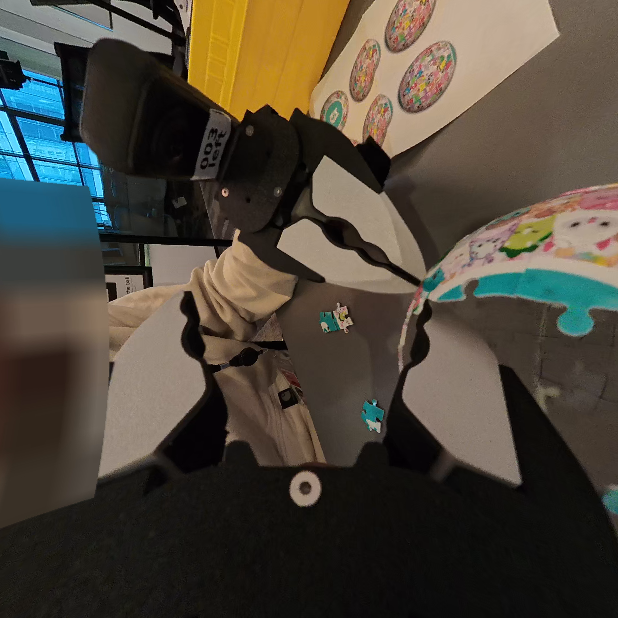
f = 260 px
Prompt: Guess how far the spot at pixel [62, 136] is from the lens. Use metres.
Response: 0.881 m.

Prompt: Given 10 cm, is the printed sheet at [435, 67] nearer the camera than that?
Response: no

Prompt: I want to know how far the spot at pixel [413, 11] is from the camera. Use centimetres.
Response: 21.0 cm or so.

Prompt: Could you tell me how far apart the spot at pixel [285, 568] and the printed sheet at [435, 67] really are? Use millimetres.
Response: I get 295 mm.

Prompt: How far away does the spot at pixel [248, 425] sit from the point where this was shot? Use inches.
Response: Somewhere near 17.6 in.

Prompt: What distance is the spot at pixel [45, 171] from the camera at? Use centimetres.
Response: Approximately 418.8 cm.

